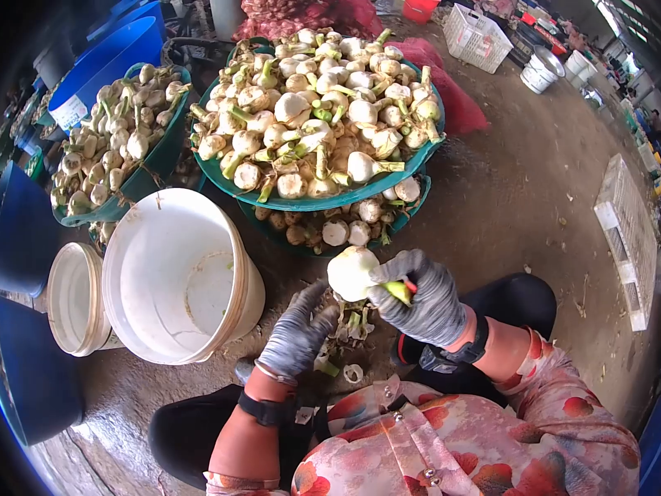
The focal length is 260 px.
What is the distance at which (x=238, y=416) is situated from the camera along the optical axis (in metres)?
0.260

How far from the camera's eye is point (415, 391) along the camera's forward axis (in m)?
0.347

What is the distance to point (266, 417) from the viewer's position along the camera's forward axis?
255 millimetres

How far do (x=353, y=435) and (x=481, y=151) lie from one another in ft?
3.769

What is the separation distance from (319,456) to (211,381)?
1.866 feet

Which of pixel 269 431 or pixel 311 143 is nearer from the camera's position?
pixel 269 431

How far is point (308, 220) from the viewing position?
1.905ft

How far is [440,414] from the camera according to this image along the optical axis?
0.729ft

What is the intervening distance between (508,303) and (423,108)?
391 millimetres

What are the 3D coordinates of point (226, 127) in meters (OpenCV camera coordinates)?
(-0.192, -0.216, 0.394)

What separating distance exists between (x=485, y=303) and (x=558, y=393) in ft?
0.698

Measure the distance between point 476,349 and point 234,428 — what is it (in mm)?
324

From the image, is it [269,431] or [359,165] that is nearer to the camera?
[269,431]

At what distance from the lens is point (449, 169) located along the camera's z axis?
86.6 cm

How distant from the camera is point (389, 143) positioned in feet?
1.306

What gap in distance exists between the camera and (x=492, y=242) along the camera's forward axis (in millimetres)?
810

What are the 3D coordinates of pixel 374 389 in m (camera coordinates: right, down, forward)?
(0.068, 0.236, 0.371)

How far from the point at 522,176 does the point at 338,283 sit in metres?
1.153

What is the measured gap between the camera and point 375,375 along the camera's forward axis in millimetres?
672

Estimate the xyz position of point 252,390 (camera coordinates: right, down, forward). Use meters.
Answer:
(-0.102, 0.177, 0.272)
